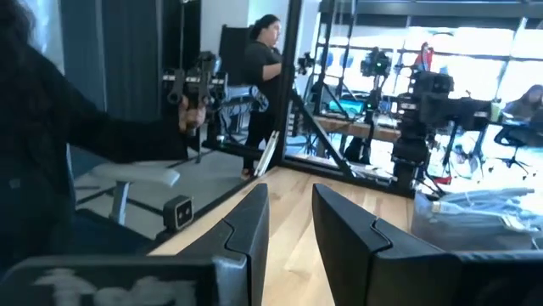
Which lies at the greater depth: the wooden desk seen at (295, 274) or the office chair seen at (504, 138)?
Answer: the office chair
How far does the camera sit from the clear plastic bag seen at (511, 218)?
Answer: 0.432 metres
